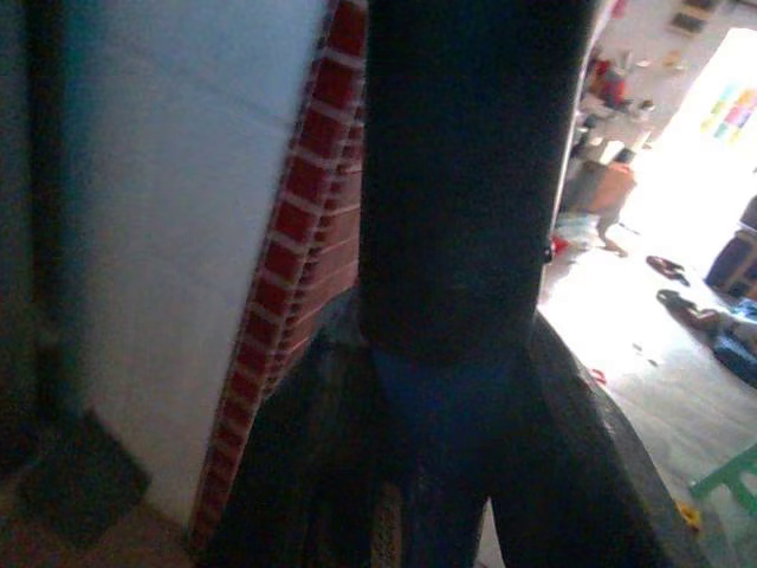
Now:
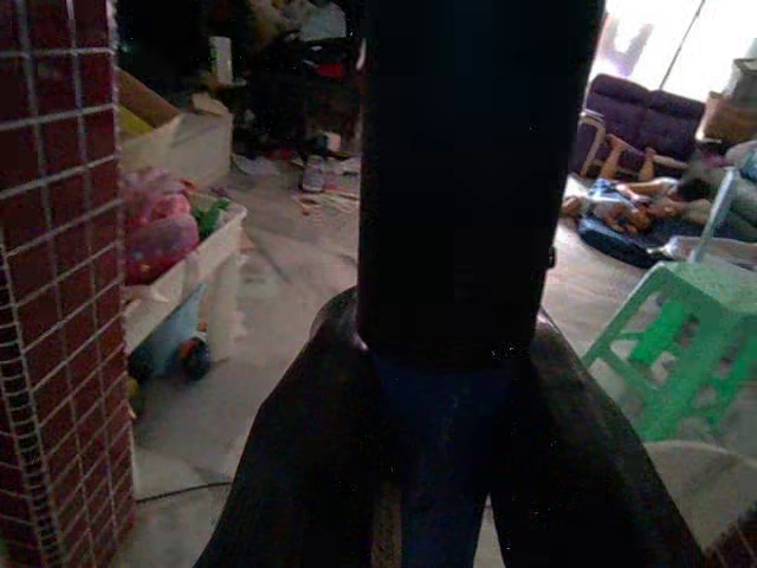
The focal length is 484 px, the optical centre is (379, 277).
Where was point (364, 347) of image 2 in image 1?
on the gripper
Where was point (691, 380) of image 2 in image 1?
out of view
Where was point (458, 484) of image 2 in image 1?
on the gripper
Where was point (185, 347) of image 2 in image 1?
hidden
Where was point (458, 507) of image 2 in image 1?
on the gripper
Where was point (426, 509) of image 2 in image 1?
on the gripper
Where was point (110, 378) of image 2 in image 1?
hidden
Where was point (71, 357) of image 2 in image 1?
hidden
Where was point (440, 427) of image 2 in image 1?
on the gripper
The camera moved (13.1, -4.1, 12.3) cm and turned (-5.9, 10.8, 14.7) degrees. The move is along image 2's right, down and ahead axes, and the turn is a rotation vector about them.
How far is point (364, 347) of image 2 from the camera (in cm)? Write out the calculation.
In image 1: it moves with the camera, so can't triangulate
Estimated depth: about 6.8 cm
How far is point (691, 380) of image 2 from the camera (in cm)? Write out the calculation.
In image 1: out of view, so can't triangulate
Estimated depth: about 118.5 cm
